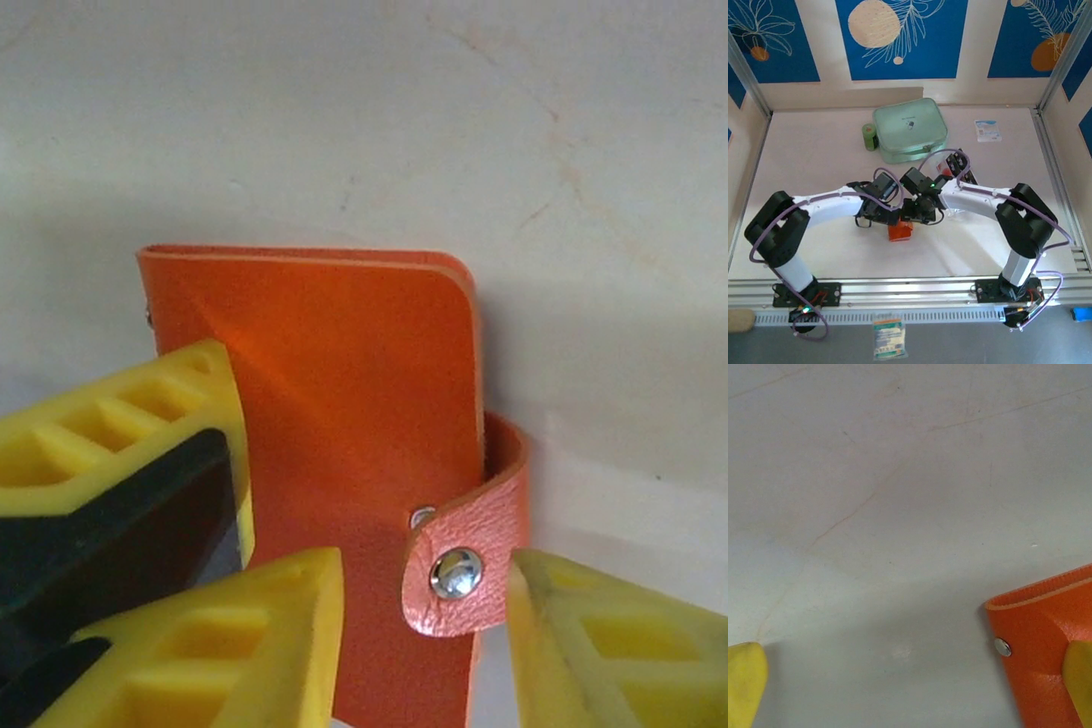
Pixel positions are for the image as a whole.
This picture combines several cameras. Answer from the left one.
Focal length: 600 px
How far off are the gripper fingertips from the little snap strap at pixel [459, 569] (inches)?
Approx. 0.5 in

